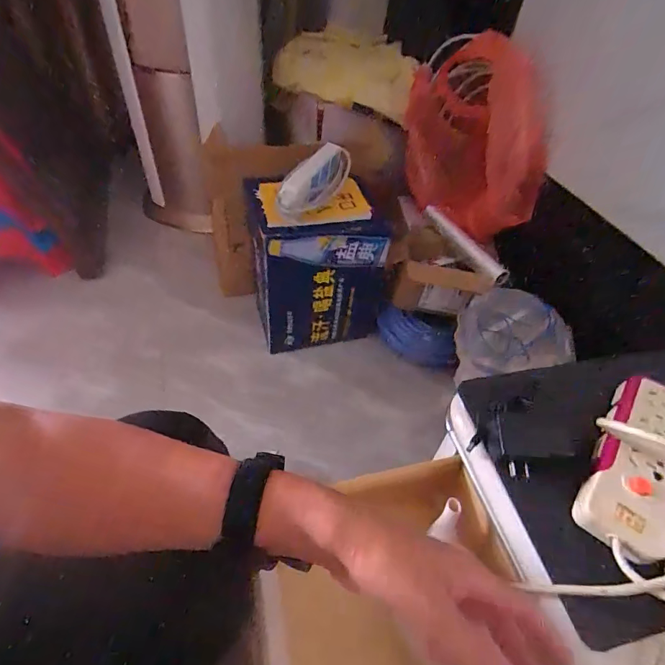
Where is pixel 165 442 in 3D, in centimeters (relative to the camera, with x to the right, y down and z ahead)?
(-10.9, 7.2, 27.4)

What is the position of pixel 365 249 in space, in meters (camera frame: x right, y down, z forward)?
(0.063, -0.160, 0.806)

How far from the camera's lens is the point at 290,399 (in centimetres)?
92.4

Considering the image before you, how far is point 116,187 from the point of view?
124.0 cm

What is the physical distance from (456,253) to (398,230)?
16.6 cm

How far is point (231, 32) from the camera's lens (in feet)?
2.992

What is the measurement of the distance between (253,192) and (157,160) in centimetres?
56.4

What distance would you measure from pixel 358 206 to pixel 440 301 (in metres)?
0.292

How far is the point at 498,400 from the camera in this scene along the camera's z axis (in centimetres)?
46.8

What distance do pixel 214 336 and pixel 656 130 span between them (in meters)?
0.933

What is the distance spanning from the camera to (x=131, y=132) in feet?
3.843

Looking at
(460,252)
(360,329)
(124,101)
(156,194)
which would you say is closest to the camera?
(460,252)

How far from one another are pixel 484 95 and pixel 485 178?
225 millimetres

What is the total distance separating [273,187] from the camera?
811 mm

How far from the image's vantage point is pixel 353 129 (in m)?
1.133

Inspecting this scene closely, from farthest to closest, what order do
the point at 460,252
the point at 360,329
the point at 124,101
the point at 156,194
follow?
the point at 156,194, the point at 124,101, the point at 360,329, the point at 460,252

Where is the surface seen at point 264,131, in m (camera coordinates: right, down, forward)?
(-0.182, -0.538, 1.122)

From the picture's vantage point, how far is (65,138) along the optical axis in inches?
46.29

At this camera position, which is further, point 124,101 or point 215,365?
point 124,101

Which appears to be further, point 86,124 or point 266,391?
point 86,124

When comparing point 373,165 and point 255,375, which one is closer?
point 255,375

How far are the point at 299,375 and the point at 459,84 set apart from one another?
2.426 ft

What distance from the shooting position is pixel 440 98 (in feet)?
3.183
